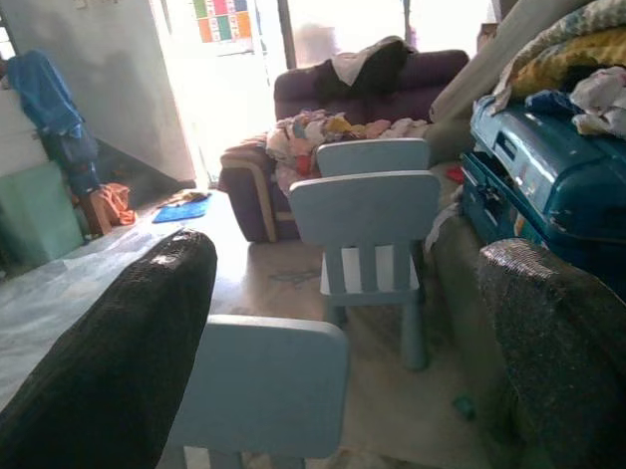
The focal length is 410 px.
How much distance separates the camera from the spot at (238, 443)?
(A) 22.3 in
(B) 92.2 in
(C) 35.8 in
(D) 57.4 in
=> A
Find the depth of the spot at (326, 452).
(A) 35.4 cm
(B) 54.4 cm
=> B
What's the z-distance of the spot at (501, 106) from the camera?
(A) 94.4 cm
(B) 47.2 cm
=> A
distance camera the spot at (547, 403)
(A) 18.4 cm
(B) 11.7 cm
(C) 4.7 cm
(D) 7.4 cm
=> D
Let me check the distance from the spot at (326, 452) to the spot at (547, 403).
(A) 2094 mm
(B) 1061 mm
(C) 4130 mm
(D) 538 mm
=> D
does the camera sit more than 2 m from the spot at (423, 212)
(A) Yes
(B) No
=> B
